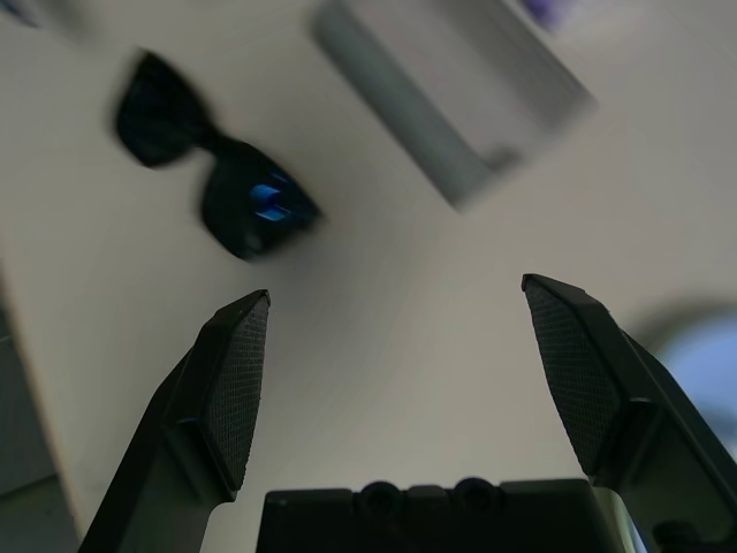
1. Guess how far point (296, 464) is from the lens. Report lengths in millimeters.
I'd estimate 220 mm.
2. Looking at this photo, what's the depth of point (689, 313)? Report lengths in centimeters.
Depth: 26.9 cm.
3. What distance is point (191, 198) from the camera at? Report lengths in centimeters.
Close to 25.6 cm.
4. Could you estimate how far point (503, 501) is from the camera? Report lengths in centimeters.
The depth is 6.1 cm.
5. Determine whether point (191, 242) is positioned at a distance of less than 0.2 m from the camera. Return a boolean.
False
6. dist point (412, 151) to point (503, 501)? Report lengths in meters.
Roughly 0.245 m.
